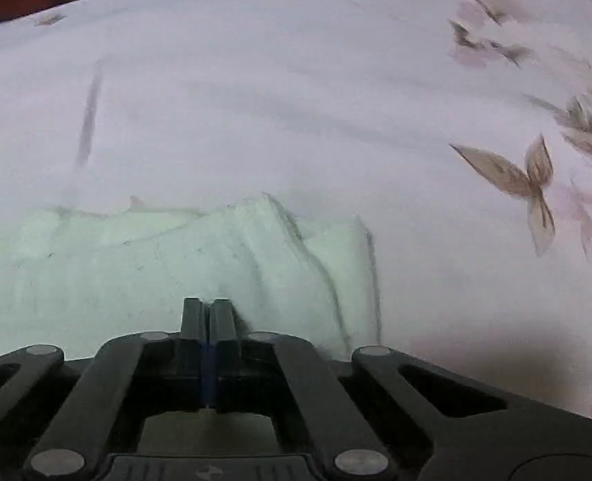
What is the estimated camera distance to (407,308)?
0.581ft

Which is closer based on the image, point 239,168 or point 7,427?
point 7,427

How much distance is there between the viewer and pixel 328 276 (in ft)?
0.60

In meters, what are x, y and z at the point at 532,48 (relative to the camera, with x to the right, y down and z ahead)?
(0.150, -0.113, 0.281)

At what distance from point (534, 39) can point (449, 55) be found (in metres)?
0.07

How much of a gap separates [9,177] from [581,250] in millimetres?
258

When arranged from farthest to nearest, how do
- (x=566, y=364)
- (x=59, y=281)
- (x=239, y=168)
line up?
(x=239, y=168) > (x=59, y=281) > (x=566, y=364)

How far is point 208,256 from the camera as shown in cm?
18.8

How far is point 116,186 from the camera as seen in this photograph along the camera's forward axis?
0.702 ft

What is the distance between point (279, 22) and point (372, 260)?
7.13 inches

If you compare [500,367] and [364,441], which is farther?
[500,367]

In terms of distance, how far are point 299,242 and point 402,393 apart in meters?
0.12

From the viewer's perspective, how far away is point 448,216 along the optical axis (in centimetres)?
20.3

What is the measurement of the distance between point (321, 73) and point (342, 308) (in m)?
0.14

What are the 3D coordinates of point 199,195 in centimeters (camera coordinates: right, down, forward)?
(-3.9, -1.8, 20.9)

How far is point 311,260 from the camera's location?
0.18 meters

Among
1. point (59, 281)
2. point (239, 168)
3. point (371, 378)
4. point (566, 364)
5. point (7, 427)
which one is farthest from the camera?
point (239, 168)

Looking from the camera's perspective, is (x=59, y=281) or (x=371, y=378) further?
(x=59, y=281)

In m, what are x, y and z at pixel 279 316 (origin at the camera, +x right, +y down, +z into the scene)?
(-0.005, 0.025, 0.171)

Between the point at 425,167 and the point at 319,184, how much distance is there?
0.160 feet

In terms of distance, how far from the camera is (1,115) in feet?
0.82

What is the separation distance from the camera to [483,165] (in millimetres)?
221

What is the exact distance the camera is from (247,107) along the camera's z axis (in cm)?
24.7
